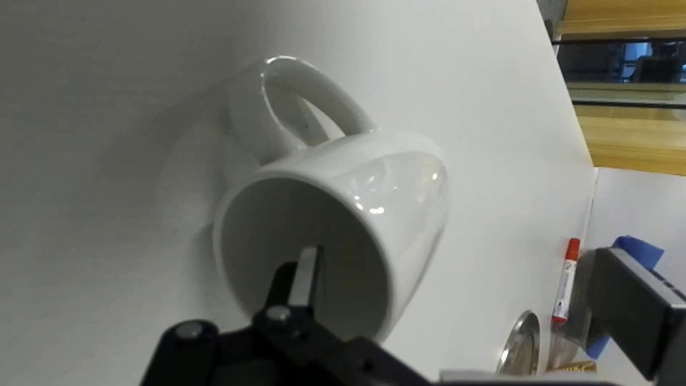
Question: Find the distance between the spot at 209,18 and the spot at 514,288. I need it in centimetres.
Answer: 45.1

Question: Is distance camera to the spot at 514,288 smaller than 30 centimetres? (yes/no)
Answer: No

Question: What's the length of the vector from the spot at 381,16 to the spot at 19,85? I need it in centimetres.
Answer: 17.5

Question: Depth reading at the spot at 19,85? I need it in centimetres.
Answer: 13.8

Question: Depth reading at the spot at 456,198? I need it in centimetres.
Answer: 37.6

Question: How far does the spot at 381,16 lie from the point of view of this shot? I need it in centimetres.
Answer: 26.6

